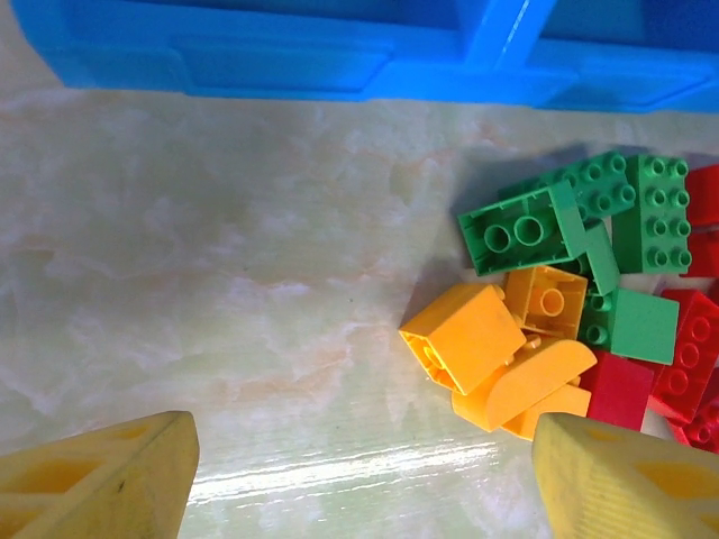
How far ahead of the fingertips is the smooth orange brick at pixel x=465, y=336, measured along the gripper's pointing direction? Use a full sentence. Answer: Projected onto the approach axis, the distance from the fingertips to the smooth orange brick at pixel x=465, y=336 comes to 3.1 inches.
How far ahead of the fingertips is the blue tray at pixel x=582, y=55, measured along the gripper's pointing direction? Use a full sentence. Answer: Projected onto the approach axis, the distance from the fingertips to the blue tray at pixel x=582, y=55 comes to 5.3 inches.
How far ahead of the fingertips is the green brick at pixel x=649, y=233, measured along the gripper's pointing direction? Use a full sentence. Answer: Projected onto the approach axis, the distance from the fingertips to the green brick at pixel x=649, y=233 comes to 5.6 inches.
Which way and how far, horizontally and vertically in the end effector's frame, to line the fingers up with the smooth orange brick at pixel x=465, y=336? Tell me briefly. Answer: You'd move 1.6 inches to the right and 1.7 inches down.
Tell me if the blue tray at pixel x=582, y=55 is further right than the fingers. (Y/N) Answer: Y
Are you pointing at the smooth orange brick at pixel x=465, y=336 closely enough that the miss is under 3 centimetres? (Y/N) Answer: N
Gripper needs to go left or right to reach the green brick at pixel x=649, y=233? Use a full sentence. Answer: To line up with the green brick at pixel x=649, y=233, the gripper must shift right.
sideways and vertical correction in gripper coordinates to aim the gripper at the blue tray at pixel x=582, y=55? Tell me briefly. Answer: Move 3.5 inches to the right and 2.4 inches up.
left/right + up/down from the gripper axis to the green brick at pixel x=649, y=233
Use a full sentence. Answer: The gripper should go 5.8 inches to the right and 0.9 inches down.
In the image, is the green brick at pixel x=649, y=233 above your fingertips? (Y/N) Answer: Y.
